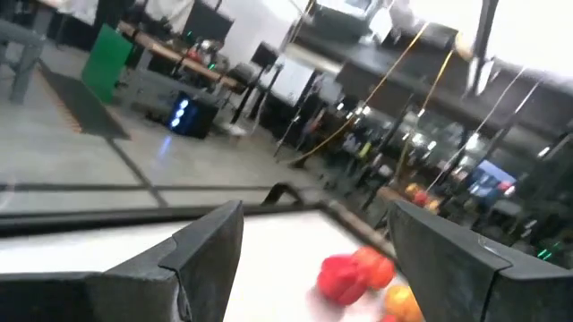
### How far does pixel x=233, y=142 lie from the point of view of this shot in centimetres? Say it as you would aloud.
four hundred twenty-one centimetres

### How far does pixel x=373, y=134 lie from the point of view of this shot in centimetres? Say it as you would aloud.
four hundred fifty-eight centimetres

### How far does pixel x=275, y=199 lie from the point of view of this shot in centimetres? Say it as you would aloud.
seventy-six centimetres

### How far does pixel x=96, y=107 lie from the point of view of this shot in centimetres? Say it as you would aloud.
two hundred seventy-five centimetres

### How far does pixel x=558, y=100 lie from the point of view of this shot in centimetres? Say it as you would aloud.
three hundred fifty-seven centimetres

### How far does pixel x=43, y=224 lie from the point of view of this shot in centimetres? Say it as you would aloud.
thirty-one centimetres

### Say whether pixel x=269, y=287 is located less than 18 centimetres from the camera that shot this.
no

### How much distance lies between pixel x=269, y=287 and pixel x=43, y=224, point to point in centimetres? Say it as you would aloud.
twenty-eight centimetres

